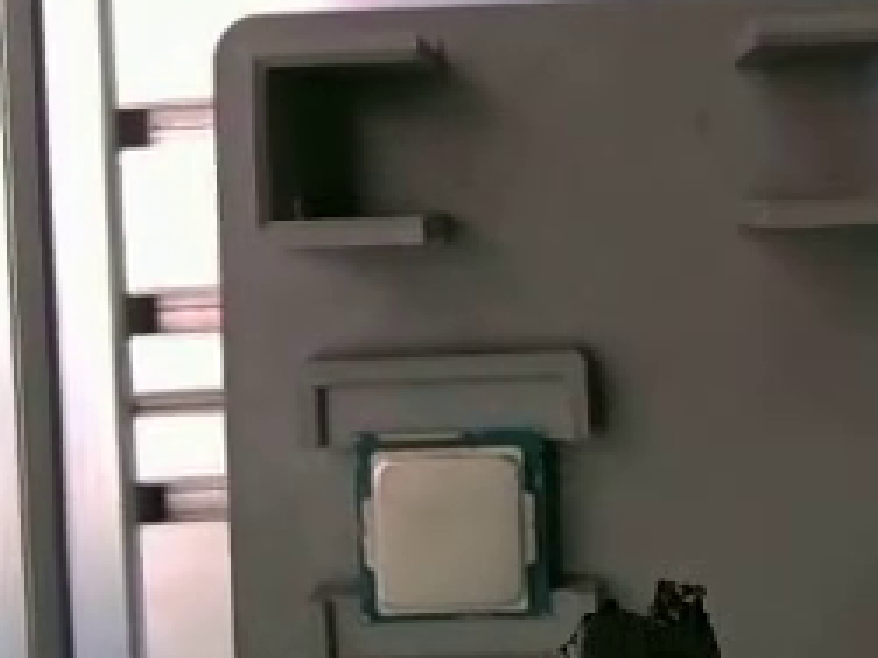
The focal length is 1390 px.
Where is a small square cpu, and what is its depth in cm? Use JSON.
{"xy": [452, 509], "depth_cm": 27.2}
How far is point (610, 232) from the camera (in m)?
0.287
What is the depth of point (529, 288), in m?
0.287
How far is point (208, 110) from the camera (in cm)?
29.9
